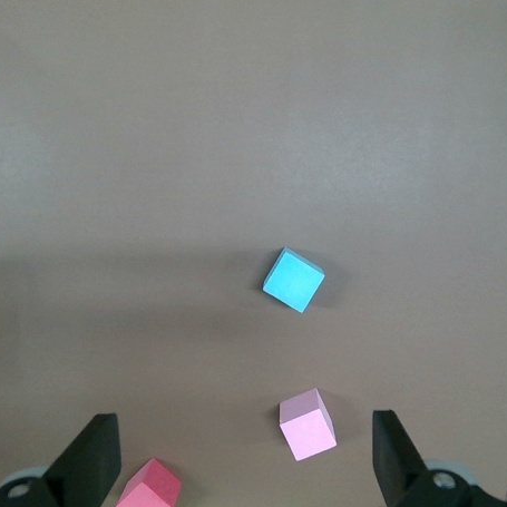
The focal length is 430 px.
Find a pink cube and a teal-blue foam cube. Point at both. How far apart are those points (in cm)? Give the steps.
Pink cube: pixel (306, 425), depth ≈ 58.0 cm
Teal-blue foam cube: pixel (293, 280), depth ≈ 55.8 cm
Offset in the image plane ≈ 19.7 cm
Depth offset = 58.0 - 55.8 = 2.2 cm
Straight-line distance = √(offset in the image plane² + depth offset²) = √(19.7² + 2.2²) = 19.8 cm
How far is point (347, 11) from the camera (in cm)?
56.6
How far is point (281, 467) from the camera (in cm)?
65.7
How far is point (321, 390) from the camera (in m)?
0.638
